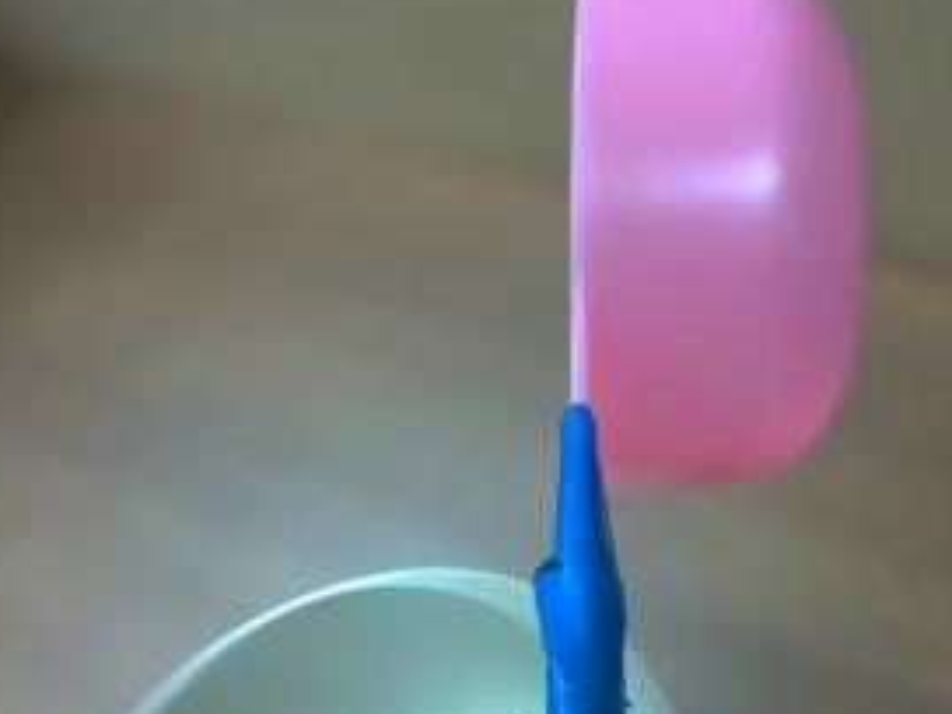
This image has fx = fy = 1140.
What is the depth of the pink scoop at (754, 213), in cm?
13.3
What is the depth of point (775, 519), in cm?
43.2
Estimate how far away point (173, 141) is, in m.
0.730
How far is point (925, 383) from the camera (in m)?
0.456
